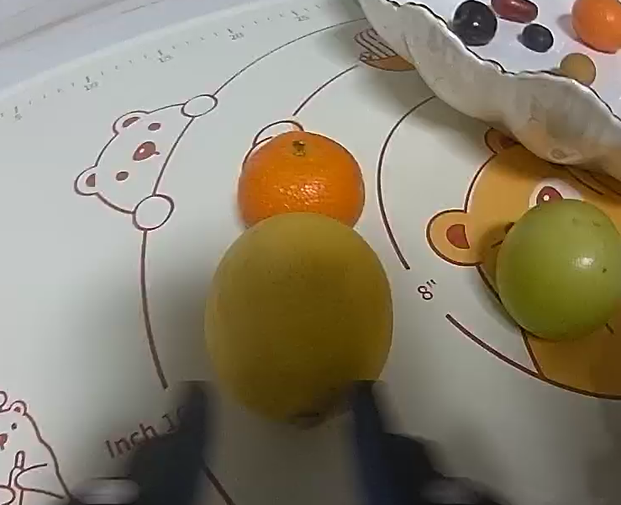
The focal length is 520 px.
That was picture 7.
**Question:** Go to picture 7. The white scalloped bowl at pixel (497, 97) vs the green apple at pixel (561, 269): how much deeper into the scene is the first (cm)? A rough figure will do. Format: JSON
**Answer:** {"estimate_cm": 4}

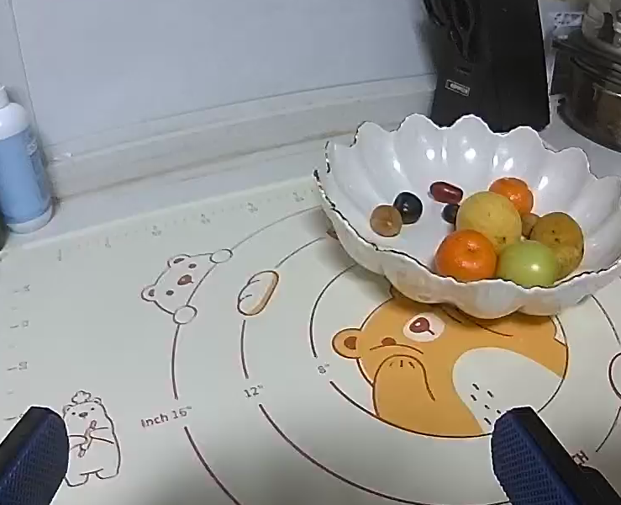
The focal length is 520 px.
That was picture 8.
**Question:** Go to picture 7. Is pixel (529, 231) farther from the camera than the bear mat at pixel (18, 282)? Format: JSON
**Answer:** {"estimate": false}

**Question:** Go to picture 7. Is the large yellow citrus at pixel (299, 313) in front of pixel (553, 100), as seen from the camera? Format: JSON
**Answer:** {"estimate": true}

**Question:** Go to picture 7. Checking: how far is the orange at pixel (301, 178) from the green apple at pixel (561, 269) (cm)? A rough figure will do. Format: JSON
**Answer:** {"estimate_cm": 9}

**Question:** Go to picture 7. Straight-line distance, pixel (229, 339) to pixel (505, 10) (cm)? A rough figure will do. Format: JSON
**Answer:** {"estimate_cm": 30}

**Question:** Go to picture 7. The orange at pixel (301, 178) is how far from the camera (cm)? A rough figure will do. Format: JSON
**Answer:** {"estimate_cm": 18}

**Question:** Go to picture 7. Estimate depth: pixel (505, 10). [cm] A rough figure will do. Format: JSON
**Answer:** {"estimate_cm": 31}

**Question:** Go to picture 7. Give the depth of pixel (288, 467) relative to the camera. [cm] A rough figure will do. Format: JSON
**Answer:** {"estimate_cm": 15}

